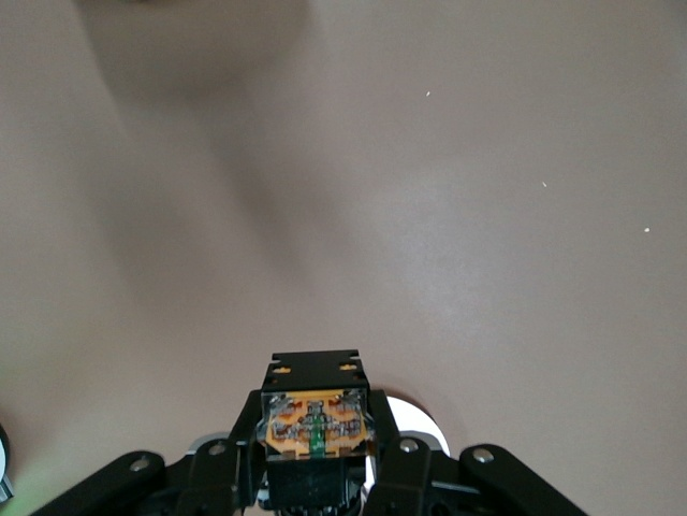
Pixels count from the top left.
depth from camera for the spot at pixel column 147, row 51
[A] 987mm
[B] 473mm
B
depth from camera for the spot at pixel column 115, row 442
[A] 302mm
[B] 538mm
B
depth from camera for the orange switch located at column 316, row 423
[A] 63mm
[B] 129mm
B
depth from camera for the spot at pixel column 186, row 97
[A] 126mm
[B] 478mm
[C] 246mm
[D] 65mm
B
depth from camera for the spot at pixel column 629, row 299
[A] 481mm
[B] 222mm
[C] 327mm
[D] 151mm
A
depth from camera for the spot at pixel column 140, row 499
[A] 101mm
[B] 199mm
A
